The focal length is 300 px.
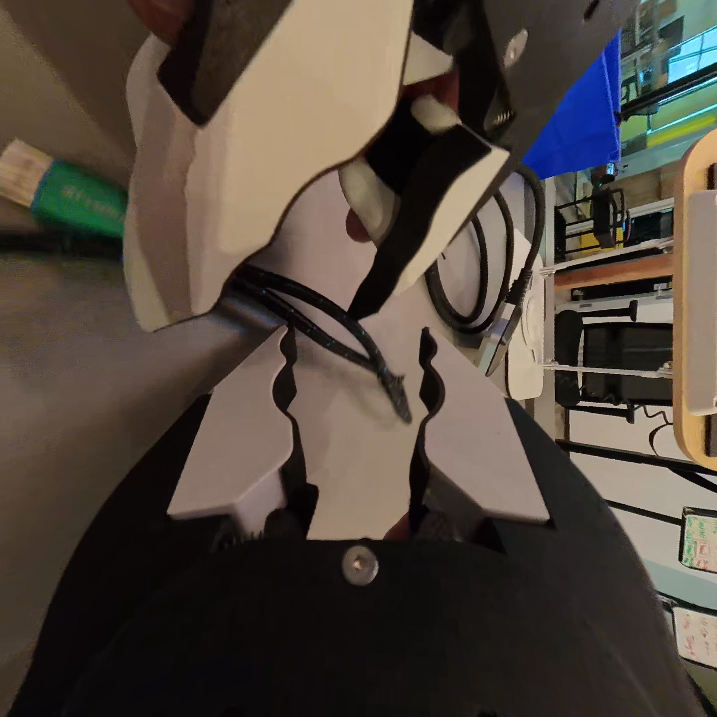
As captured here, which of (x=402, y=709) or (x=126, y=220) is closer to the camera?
(x=402, y=709)

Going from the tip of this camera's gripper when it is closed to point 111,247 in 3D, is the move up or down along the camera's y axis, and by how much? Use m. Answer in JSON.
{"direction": "up", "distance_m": 0.023}

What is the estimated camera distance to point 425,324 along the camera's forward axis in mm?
247

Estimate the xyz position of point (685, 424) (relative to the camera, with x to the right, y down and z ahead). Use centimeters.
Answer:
(33.2, 6.7, 30.6)

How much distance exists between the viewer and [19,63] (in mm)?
89

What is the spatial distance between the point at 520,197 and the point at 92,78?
0.474 m

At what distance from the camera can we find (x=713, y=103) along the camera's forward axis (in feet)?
12.684

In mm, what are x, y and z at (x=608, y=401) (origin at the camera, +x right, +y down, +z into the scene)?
(1446, 249, 1740)

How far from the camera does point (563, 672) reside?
0.129ft

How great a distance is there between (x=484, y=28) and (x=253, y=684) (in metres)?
0.118

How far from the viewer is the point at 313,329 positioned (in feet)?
0.471

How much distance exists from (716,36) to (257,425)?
7236 mm

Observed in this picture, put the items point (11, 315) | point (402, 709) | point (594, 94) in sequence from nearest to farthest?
1. point (402, 709)
2. point (11, 315)
3. point (594, 94)

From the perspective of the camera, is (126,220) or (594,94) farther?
(594,94)

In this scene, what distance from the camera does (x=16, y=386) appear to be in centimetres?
8.8

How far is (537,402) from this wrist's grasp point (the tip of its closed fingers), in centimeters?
44.9

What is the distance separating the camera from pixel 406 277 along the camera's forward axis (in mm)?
130

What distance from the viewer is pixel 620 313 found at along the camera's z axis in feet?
5.240

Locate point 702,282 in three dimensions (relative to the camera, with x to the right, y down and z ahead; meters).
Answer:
(0.325, -0.072, 0.284)

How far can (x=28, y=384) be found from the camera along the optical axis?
9.0 centimetres

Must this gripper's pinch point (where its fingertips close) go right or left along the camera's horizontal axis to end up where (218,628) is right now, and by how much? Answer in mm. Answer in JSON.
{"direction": "left", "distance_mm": 20}

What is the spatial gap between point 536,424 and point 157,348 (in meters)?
0.130

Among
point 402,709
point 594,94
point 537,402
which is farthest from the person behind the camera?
point 537,402

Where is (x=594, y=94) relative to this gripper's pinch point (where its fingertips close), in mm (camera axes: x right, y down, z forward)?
(237, -251, 150)

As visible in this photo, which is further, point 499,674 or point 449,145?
point 449,145

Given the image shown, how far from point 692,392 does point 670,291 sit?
407.0 centimetres

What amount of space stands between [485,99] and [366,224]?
62 millimetres
